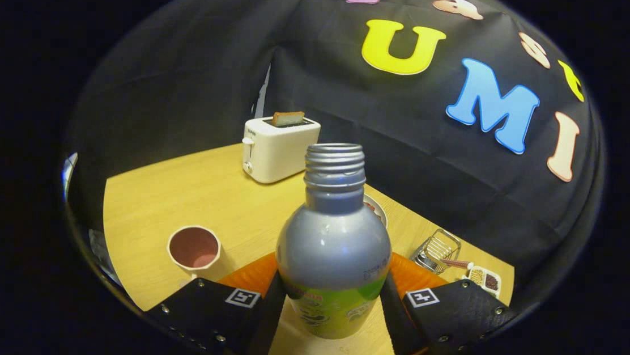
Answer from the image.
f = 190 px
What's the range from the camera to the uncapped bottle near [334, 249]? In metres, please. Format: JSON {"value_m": 0.079}
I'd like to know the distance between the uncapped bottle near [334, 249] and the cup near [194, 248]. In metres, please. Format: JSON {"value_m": 0.295}
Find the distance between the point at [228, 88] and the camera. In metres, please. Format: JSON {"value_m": 0.786}
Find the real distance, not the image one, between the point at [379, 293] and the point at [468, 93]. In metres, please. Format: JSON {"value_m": 0.678}
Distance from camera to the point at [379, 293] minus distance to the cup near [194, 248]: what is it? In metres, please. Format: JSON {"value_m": -0.152}
